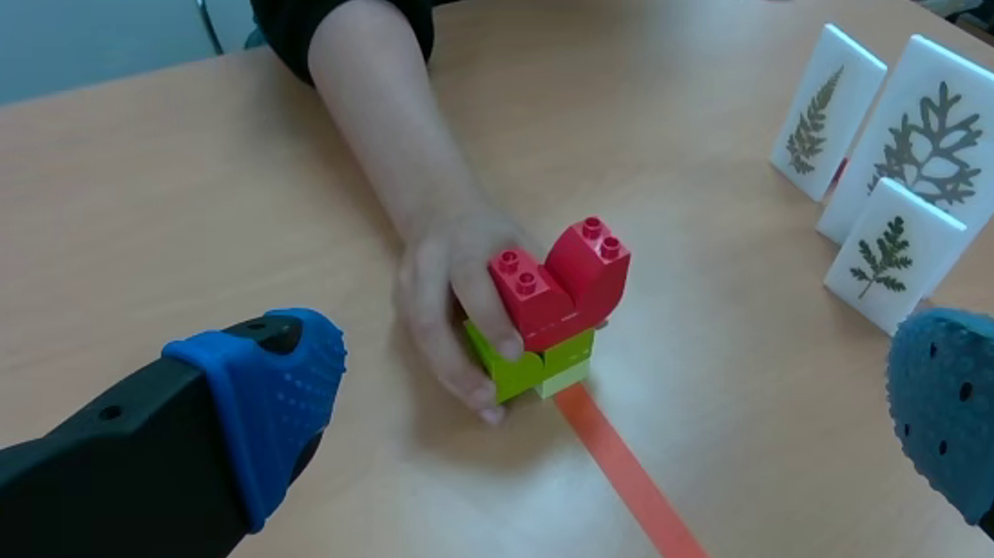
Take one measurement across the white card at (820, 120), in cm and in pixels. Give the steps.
Real size ≈ 10.9 cm
Edge pixels: (791, 179), (858, 44)
Size in the image = √((858 - 791)² + (179 - 44)²) = 151 px
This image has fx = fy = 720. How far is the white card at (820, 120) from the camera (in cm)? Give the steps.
Depth = focal length × real size / size in the image = 720 × 10.9 / 151 = 52.0 cm
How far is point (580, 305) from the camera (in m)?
0.355
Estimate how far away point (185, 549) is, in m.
0.083
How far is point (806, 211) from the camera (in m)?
0.526
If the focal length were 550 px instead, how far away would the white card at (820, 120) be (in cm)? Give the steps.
Depth = focal length × real size / size in the image = 550 × 10.9 / 151 = 39.7 cm
